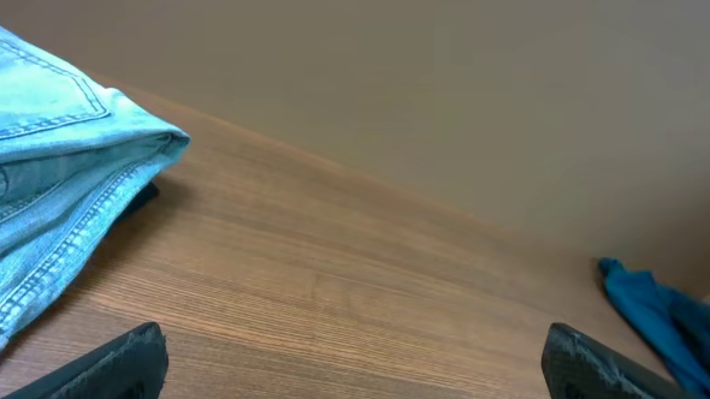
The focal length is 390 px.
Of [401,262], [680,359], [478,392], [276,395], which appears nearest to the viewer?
[276,395]

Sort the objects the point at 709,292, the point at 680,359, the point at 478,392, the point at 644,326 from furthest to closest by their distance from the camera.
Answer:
the point at 709,292 > the point at 644,326 > the point at 680,359 > the point at 478,392

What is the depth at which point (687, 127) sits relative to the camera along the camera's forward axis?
0.64 meters

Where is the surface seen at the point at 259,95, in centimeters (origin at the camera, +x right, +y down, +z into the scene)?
(-13.7, -14.9, 56.5)

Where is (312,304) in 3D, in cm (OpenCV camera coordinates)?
(-3.8, 9.4, 34.8)

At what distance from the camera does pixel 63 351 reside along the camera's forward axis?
0.751 feet

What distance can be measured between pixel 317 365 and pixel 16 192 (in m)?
0.23

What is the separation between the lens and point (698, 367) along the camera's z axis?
0.52 meters

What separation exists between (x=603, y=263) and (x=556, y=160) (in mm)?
251

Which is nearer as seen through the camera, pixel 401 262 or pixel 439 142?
pixel 401 262

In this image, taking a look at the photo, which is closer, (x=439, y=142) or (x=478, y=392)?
(x=478, y=392)

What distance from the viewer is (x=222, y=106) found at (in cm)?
57.0

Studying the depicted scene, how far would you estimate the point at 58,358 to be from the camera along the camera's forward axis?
224 mm

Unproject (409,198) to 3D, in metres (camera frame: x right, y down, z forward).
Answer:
(0.088, -0.001, 0.628)

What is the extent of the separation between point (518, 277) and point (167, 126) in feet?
1.62

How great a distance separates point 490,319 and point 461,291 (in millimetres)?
45

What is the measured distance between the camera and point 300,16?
0.51 metres

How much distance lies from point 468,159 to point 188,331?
50.6 cm

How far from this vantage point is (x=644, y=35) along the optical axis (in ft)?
1.81

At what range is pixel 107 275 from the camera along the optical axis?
28.3 centimetres

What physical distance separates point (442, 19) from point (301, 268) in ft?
1.25

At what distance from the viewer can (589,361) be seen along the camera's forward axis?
7.6cm

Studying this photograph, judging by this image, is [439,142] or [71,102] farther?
[439,142]
